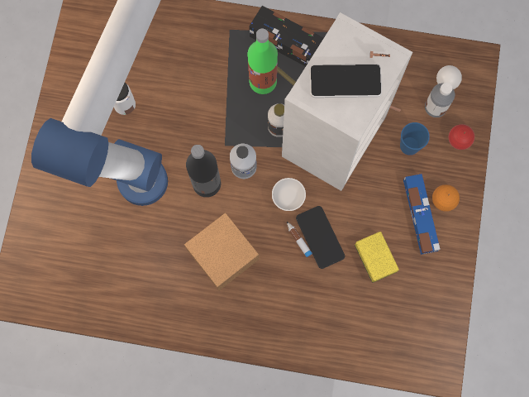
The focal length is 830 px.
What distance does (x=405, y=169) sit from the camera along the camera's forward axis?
221.7cm

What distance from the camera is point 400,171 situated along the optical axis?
2215 millimetres

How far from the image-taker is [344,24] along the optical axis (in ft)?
6.04

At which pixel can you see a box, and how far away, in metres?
[421,214], 2.151 metres

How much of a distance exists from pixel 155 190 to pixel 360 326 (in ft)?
2.09

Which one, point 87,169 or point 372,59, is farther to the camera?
point 372,59

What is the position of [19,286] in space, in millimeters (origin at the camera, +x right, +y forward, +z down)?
(-636, 2147, 228)

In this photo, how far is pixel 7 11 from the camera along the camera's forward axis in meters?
3.21

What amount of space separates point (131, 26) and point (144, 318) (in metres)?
0.82

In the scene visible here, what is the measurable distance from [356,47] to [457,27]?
1.50m

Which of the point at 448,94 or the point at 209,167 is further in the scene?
the point at 448,94

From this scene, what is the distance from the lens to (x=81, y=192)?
7.237 ft

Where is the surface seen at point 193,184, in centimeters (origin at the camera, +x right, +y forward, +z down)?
(-17.9, 210.1, -3.7)

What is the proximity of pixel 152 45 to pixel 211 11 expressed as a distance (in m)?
0.19

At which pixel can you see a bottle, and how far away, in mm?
(203, 171), 1998 mm

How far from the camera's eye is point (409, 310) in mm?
2128

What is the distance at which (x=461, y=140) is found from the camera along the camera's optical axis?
85.58 inches

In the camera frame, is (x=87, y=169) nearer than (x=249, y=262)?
Yes

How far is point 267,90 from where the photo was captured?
2247 millimetres
